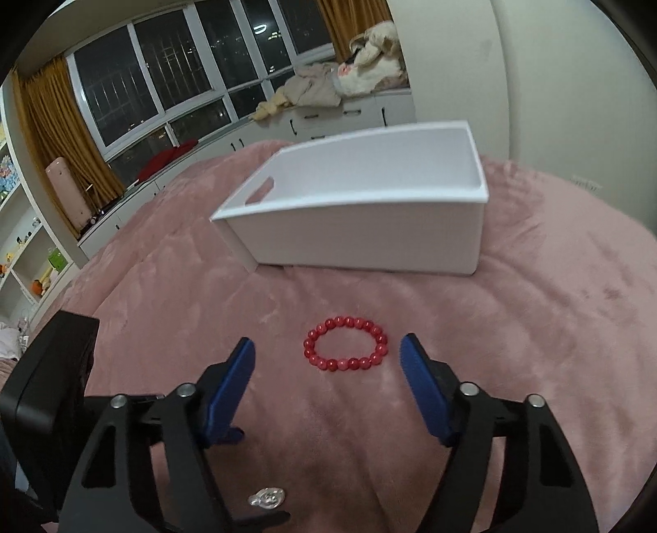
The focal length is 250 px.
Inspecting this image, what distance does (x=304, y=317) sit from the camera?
25.3cm

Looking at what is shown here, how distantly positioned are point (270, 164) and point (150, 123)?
217.3 cm

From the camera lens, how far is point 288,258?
1.009 ft

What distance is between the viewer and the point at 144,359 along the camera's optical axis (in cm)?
26.5

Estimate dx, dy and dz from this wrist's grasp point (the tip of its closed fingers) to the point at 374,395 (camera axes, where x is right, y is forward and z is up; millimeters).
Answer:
(34, 46, -58)

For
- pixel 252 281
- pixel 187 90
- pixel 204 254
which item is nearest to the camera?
pixel 252 281

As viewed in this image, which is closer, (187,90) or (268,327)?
(268,327)

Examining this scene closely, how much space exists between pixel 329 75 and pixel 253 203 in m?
1.460

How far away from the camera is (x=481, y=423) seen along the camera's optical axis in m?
0.055

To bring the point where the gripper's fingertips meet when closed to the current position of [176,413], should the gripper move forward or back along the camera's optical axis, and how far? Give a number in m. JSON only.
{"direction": "back", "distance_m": 0.071}

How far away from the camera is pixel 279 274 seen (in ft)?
1.045

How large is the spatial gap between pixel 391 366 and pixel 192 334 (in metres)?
0.239

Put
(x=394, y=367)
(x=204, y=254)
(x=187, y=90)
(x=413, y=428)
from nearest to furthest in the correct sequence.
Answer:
(x=413, y=428)
(x=394, y=367)
(x=204, y=254)
(x=187, y=90)

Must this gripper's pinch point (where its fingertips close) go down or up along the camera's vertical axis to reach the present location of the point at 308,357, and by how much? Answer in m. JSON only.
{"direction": "down", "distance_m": 0.041}

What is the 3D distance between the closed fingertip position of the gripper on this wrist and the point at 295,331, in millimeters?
123

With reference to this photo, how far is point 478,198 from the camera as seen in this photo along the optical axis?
0.143m

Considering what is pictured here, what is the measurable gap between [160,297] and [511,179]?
1.915 ft

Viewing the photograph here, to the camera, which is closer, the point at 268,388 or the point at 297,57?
the point at 268,388

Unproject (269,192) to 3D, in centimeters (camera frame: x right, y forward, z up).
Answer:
(-9.0, 36.7, 12.2)

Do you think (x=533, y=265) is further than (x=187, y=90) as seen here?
No

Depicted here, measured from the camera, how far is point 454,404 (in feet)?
0.223

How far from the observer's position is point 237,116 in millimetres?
2163

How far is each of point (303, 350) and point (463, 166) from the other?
0.959ft

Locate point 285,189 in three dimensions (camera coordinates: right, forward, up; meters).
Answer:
(-0.071, 0.397, 0.137)

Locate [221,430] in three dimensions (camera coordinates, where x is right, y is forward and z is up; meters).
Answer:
(-0.035, 0.066, -0.052)

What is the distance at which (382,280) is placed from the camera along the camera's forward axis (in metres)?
0.250

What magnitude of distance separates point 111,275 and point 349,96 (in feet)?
4.787
